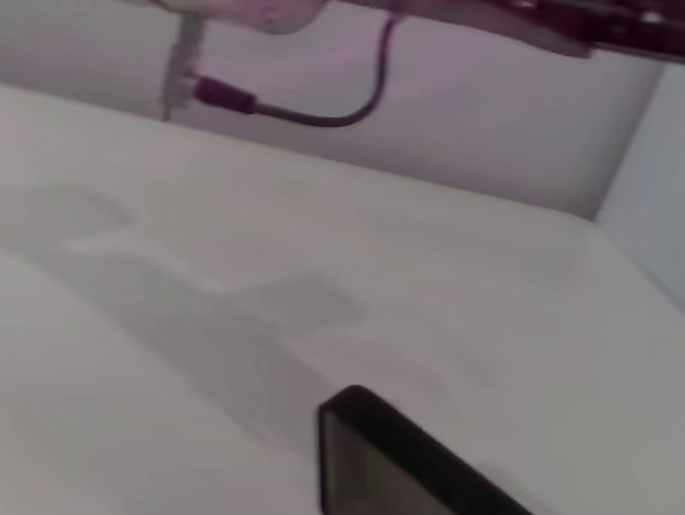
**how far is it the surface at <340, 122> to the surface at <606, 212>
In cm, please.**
22.9 cm

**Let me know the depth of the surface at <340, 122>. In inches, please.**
29.2 in

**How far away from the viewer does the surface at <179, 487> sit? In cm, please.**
34.2 cm

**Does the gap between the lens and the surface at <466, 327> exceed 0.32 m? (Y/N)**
Y

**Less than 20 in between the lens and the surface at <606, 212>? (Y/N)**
N

